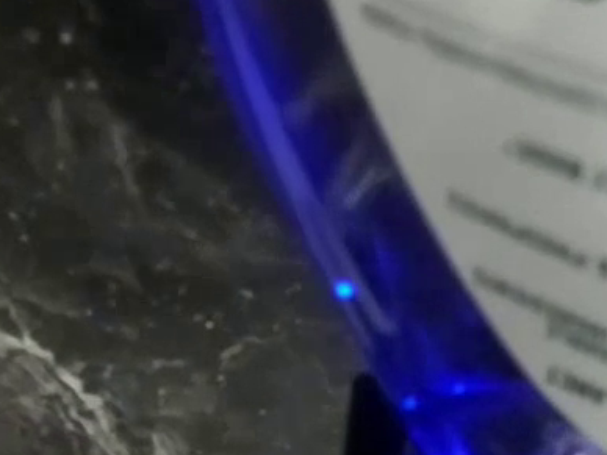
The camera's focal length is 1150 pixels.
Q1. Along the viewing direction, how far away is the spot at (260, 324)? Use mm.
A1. The spot at (260, 324) lies at roughly 185 mm from the camera.

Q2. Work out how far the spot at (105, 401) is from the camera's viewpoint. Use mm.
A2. The z-distance from the camera to the spot at (105, 401) is 193 mm.

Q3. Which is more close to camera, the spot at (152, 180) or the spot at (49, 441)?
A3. In the depth comparison of the spot at (152, 180) and the spot at (49, 441), the closer one is the spot at (152, 180).

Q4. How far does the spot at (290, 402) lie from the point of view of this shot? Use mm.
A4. The depth of the spot at (290, 402) is 199 mm.

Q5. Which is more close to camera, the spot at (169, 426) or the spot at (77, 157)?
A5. Depth-wise, of the spot at (169, 426) and the spot at (77, 157), the nearer is the spot at (77, 157).

